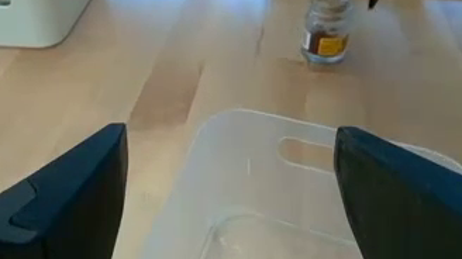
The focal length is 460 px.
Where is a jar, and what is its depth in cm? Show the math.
Position in the image: (326, 35)
Endpoints: (306, 24), (348, 30)
Span in pixels = sqrt((348 - 306)^2 + (30 - 24)^2) = 42 px
Real span ≈ 3.7 cm
Distance = focal length * real span / span in pixels = 460 * 3.7 / 42 = 40.5 cm
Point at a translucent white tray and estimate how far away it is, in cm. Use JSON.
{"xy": [251, 252], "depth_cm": 27.7}
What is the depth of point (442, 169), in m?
0.080
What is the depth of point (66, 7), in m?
0.470
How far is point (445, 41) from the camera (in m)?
0.441
